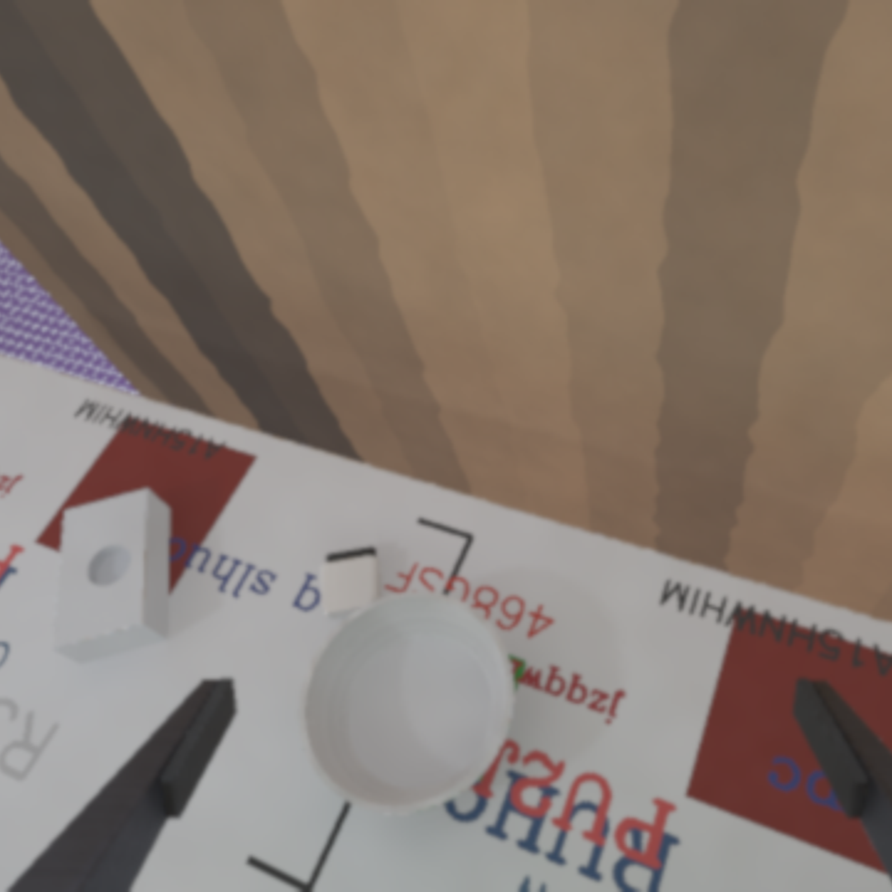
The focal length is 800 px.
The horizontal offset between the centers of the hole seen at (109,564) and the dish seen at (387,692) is 16.9 centimeters.
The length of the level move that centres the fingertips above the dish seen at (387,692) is 8.5 centimeters.
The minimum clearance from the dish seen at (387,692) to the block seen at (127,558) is 9.0 centimeters.
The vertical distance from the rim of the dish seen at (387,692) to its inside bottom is 2.5 centimeters.
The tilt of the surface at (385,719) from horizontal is 0°.
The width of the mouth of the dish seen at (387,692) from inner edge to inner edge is 8.4 centimeters.
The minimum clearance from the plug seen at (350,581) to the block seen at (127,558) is 7.9 centimeters.
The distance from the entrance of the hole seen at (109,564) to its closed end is 0.7 centimeters.
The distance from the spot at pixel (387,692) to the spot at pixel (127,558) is 15.2 centimeters.
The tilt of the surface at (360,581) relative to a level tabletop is 2°.
